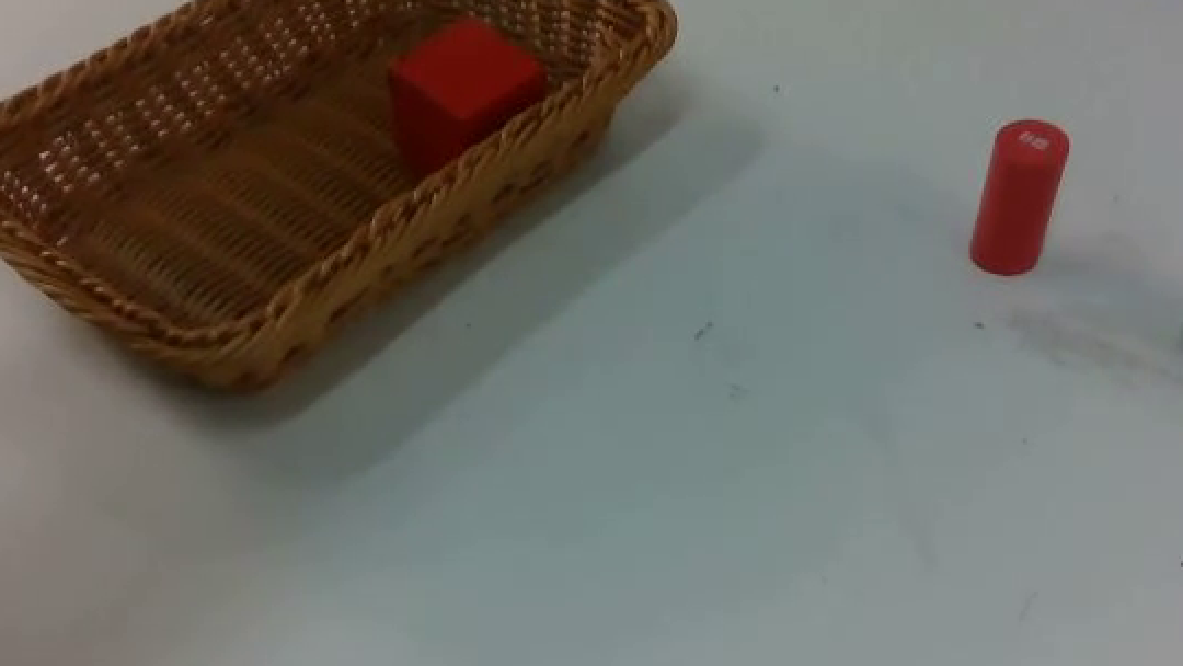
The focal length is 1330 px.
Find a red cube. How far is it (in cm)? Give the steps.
Pixel: (463, 82)
Edge pixels: (395, 131), (516, 47)
Apparent size = √((516 − 395)² + (131 − 47)²) = 147 px
Real size ≈ 6.6 cm
Distance from the camera = focal length × real size / apparent size = 1330 × 6.6 / 147 = 59.7 cm
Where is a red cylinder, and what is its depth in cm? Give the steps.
Pixel: (1032, 147)
Edge pixels: (997, 272), (1039, 122)
Apparent size = √((1039 − 997)² + (272 − 122)²) = 156 px
Real size ≈ 6.4 cm
Distance from the camera = focal length × real size / apparent size = 1330 × 6.4 / 156 = 54.6 cm
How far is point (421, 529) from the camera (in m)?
0.498
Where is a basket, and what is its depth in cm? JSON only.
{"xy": [200, 189], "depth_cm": 61.7}
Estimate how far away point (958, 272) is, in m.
0.576
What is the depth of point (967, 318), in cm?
55.8
